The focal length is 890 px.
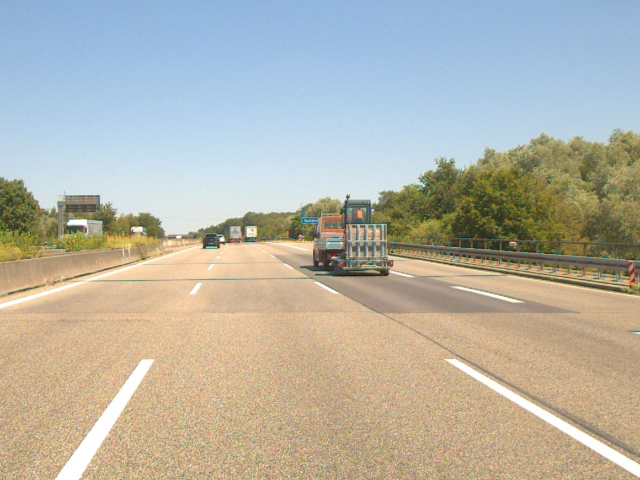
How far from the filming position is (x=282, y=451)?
6439 millimetres

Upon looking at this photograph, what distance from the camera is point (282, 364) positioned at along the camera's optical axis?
10588 mm

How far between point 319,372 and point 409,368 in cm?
112

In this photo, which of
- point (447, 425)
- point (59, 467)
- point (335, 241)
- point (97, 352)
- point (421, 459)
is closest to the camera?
point (59, 467)

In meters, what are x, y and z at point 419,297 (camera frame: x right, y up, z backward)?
(2.37, -1.32, -21.61)

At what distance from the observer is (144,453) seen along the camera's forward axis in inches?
247

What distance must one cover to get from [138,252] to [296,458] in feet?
164

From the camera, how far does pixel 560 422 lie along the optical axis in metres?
7.56

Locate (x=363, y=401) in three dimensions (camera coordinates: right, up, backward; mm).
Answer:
(401, -1435, -8379)

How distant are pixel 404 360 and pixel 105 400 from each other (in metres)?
4.17

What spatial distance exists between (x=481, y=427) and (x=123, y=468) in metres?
2.97

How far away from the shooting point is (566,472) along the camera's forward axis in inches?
238

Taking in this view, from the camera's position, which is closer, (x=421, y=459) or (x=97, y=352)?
(x=421, y=459)

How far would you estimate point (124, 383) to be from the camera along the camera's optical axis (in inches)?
361

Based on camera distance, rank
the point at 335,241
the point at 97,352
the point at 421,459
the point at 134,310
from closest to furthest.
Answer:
the point at 421,459
the point at 97,352
the point at 134,310
the point at 335,241

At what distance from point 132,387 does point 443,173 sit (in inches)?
2763

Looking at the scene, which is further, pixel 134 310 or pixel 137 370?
pixel 134 310

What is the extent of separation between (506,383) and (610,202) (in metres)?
75.7

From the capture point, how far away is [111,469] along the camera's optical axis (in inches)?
233

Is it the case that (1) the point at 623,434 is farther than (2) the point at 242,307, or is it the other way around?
(2) the point at 242,307

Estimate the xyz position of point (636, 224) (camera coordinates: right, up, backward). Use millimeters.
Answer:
(27723, 1266, -80236)

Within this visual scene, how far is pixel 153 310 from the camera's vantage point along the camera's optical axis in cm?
1775

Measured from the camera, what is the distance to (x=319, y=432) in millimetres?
7073
